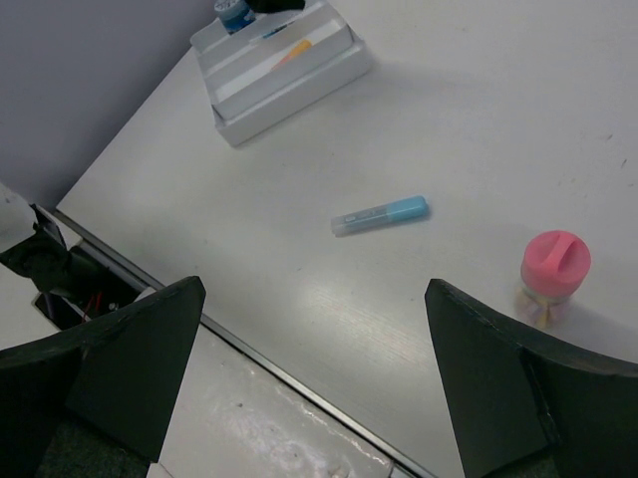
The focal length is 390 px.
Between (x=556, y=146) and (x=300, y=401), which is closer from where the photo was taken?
(x=300, y=401)

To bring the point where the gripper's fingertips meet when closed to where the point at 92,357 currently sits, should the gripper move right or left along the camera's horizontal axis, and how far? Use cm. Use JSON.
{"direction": "left", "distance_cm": 4.4}

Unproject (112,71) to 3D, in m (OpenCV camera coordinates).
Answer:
(-0.437, -0.335, 0.784)

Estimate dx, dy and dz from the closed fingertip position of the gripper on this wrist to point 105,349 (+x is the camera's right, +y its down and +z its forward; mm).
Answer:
(-44, 6, -63)

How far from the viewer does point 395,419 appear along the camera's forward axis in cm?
37.2

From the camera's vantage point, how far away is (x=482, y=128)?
1.608 ft

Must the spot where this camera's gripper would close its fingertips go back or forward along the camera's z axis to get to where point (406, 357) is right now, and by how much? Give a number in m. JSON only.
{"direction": "forward", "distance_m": 0.246}

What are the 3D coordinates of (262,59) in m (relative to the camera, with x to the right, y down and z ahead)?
(-0.121, -0.330, 0.724)

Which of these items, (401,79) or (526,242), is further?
(401,79)

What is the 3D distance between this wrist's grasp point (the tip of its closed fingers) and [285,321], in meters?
0.327

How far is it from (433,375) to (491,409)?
1.023ft

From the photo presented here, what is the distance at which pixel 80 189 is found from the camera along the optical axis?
2.449ft

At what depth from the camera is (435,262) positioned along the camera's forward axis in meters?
0.431

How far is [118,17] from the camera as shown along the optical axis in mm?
762

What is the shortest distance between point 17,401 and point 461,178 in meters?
0.466

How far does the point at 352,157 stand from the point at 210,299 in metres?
0.270

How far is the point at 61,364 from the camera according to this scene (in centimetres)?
7.3

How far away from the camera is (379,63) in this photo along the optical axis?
2.017 feet

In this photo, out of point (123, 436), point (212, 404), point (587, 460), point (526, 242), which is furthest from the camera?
point (212, 404)

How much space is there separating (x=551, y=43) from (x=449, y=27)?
0.502 feet

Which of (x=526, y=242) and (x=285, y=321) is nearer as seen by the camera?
(x=526, y=242)

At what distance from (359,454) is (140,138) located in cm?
67.8

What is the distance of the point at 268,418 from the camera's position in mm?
413

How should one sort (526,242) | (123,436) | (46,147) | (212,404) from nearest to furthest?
1. (123,436)
2. (526,242)
3. (212,404)
4. (46,147)

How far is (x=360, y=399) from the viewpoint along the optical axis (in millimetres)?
392

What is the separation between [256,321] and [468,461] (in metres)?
0.394

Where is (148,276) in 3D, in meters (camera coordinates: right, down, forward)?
(-0.266, 0.059, 0.575)
